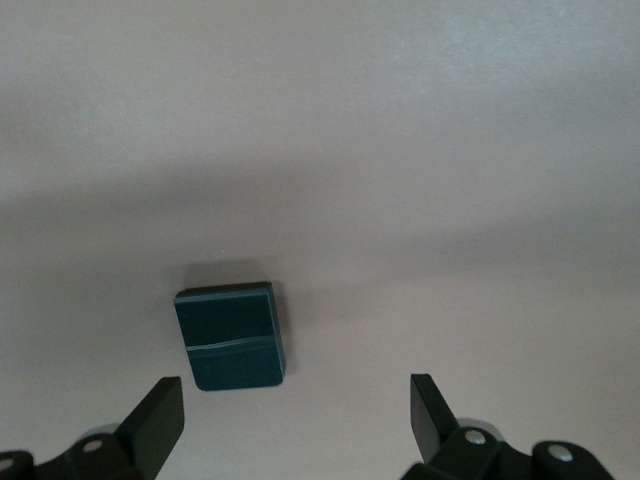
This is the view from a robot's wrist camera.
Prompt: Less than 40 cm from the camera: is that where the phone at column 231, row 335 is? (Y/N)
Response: Y.

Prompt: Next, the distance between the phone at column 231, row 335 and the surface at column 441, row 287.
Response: 15.7 cm.

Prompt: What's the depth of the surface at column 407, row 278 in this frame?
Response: 28.2 cm.

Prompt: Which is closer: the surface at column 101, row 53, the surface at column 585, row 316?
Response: The surface at column 101, row 53.

